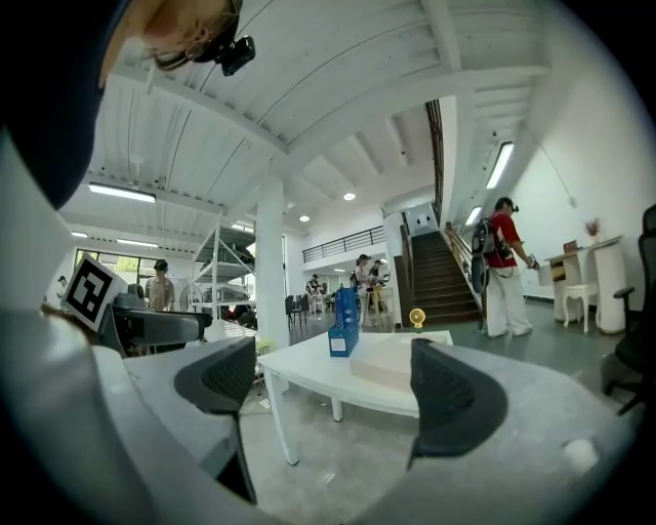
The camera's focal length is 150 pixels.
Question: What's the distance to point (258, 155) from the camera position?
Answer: around 178 cm

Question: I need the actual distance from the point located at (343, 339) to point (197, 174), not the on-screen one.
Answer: around 299 cm

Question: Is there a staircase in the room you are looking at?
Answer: Yes, there is.

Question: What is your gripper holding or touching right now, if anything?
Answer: Nothing that can be seen.

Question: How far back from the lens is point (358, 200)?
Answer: around 805 cm

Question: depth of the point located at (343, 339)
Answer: around 64 cm

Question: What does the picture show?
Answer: A wide fisheye view of a bright indoor space with a white table holding a blue object, a staircase, several people in the background, and dark gripper fingers in front.

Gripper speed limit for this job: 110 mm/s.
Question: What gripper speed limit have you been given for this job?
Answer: 110 mm/s

